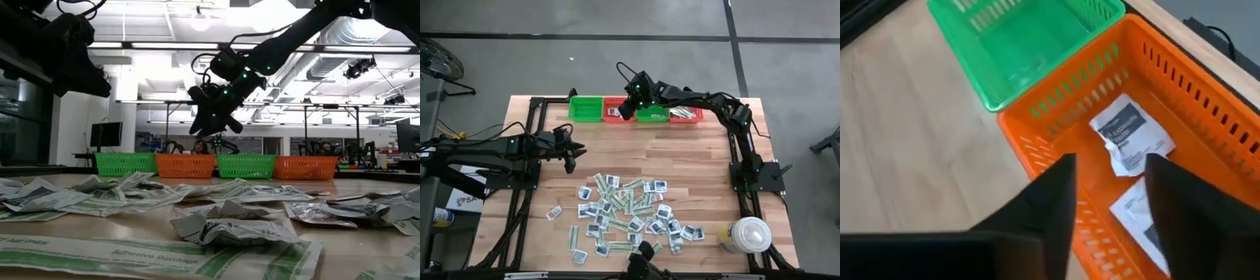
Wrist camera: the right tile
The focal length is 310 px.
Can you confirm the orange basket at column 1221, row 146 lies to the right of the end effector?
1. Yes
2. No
1
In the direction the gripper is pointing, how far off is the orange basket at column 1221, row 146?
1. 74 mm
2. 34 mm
1
